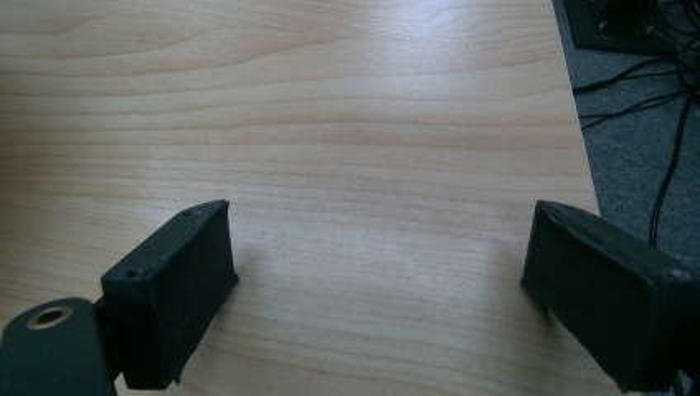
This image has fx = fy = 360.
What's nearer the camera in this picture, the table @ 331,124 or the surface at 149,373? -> The surface at 149,373
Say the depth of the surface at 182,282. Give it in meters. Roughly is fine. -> About 0.07 meters
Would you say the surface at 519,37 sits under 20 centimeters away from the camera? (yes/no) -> Yes
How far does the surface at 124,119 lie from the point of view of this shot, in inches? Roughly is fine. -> About 5 inches
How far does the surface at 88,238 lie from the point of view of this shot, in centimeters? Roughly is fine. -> About 11 centimeters
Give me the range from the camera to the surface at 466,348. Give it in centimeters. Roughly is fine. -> About 9 centimeters
